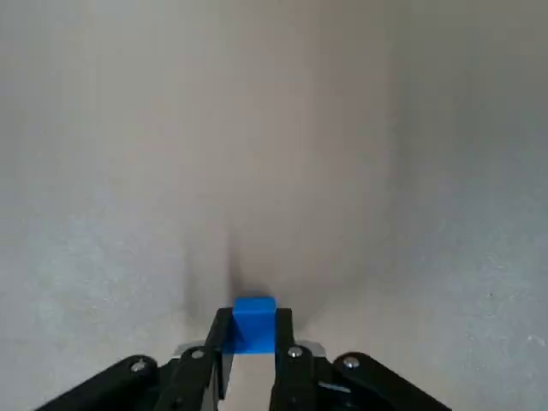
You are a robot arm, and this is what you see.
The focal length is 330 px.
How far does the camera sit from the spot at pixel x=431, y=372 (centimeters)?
17.3
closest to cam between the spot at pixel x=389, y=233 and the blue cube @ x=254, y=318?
blue cube @ x=254, y=318
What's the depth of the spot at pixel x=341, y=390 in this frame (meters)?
0.098
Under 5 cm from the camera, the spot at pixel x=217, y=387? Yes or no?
No.
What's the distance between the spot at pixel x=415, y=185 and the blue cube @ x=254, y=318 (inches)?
4.1
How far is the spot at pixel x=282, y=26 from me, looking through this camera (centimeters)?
16.4
